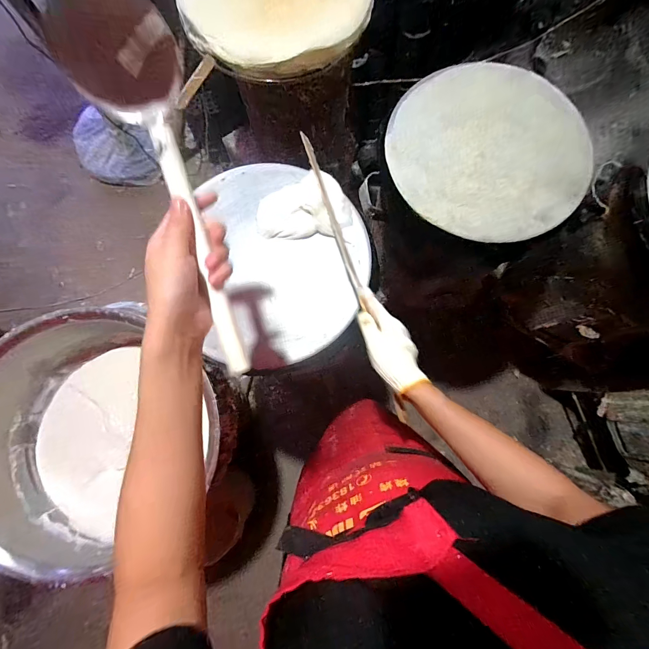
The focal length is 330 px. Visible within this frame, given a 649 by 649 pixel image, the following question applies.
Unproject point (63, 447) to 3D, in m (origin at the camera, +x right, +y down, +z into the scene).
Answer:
(-0.615, 0.290, 0.777)

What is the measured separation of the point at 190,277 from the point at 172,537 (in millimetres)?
218

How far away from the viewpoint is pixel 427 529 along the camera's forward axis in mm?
252

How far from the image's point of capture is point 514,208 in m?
0.59

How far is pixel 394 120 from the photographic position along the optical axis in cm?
62.9

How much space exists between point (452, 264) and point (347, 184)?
19.74 inches

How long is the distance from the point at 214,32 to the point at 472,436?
0.84 m

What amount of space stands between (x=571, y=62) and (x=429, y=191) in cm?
165.0

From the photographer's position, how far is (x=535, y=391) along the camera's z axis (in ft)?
4.28

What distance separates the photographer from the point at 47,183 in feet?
5.26

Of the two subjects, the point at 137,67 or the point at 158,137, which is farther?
the point at 158,137

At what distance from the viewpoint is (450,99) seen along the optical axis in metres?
0.62

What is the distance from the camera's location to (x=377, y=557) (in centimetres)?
24.6

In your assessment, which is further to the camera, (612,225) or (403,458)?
(612,225)

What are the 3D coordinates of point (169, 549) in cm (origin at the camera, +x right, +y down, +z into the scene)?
(-12.7, 18.4, 27.0)

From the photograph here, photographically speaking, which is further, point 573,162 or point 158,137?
point 573,162

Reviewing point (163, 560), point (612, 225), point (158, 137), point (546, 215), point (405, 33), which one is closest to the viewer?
point (163, 560)

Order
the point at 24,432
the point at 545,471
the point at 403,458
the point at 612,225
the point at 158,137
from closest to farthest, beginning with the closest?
the point at 158,137 → the point at 545,471 → the point at 403,458 → the point at 612,225 → the point at 24,432

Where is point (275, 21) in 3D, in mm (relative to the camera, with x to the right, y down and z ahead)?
(-96, -593, 645)

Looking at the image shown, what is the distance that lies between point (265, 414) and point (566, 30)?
7.201 feet

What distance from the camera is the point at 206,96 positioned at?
4.048 ft

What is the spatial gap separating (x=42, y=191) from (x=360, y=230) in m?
1.83

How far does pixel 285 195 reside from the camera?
1.918 feet
